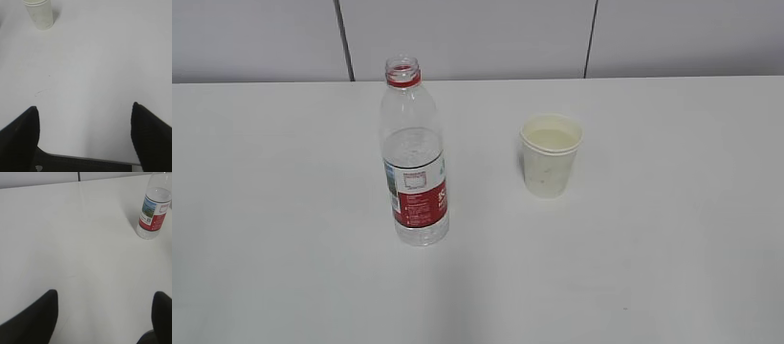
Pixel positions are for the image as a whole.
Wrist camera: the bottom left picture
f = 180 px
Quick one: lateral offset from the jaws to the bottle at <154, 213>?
Right by 11.5 centimetres.

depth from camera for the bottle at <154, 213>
41.1 centimetres.

